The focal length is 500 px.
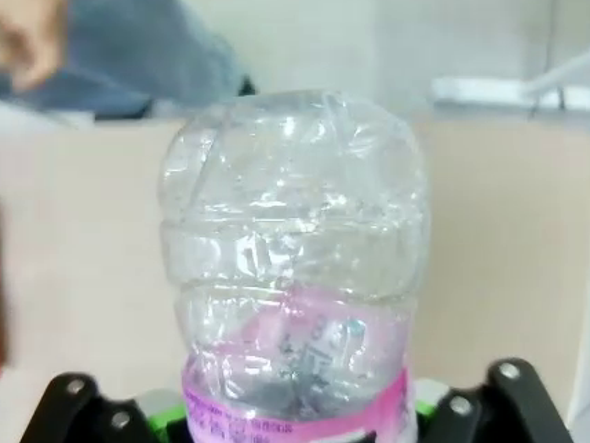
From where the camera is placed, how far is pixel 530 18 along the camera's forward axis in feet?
3.804

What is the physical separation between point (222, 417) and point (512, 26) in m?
1.335

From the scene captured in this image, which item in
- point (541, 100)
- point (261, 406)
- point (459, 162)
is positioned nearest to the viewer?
point (261, 406)

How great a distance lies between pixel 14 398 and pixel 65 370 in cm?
5.7

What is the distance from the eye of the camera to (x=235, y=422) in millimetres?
84

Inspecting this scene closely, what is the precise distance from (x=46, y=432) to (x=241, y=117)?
3.07 inches

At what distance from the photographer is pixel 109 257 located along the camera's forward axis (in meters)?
0.312

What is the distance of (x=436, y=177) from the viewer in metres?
0.299

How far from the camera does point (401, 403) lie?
93mm

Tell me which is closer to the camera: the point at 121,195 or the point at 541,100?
the point at 121,195

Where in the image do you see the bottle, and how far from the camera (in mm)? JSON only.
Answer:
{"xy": [292, 269], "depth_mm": 88}

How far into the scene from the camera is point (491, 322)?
0.302 metres

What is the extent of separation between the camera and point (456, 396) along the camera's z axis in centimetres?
10.6

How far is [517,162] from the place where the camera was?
0.297m

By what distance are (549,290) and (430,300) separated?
8.2 cm

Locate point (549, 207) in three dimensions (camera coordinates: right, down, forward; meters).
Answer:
(0.163, -0.008, 0.297)

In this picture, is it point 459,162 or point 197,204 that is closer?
point 197,204

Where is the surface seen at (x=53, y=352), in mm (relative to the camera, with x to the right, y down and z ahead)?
(-168, 93, 318)
